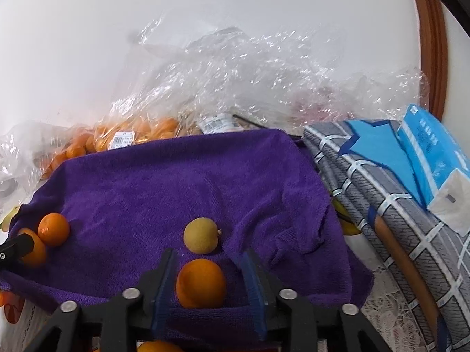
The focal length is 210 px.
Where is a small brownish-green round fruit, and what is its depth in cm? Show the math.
Pixel: (200, 232)
Endpoints: (183, 235), (218, 235)
Apparent span = 218 - 183 = 35 px
Actual span: about 2.6 cm
Distance = focal length * actual span / apparent span = 210 * 2.6 / 35 = 15.6 cm
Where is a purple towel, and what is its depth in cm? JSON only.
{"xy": [128, 203], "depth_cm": 22.6}
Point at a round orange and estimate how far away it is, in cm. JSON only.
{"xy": [200, 286], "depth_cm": 11.7}
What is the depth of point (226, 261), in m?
0.15
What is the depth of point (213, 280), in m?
0.12
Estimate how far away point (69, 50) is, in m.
0.29
